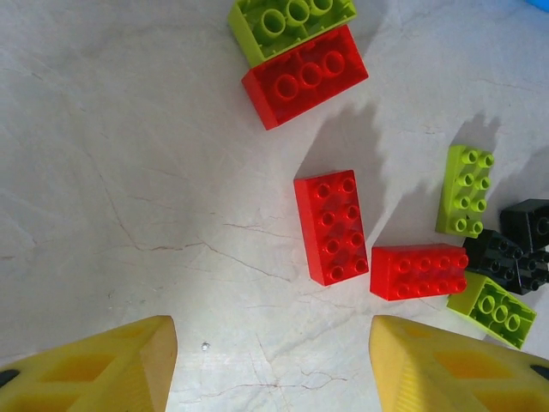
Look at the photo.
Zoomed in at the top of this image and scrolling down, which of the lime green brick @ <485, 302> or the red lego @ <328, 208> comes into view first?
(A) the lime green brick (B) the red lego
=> B
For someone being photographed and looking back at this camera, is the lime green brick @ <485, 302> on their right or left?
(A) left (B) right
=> A
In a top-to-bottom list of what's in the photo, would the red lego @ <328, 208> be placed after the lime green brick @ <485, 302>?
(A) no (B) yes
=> A
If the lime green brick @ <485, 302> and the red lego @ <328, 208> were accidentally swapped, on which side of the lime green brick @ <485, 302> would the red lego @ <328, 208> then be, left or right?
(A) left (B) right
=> B
